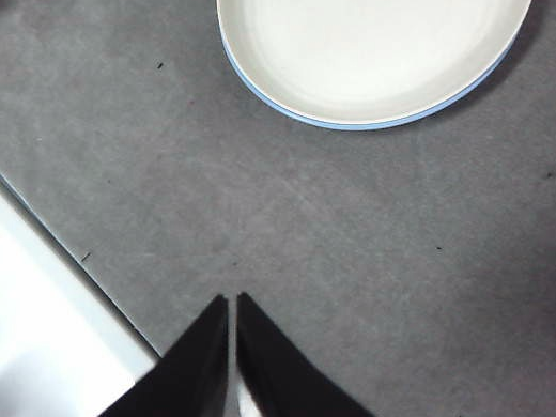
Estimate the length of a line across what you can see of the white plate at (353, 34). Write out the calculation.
Physical size: about 18.5 cm
Edges: (221, 34), (515, 34)
Size in pixels = 515 - 221 = 294 px
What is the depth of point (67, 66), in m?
0.399
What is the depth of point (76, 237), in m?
0.363
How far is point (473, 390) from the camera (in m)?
0.278
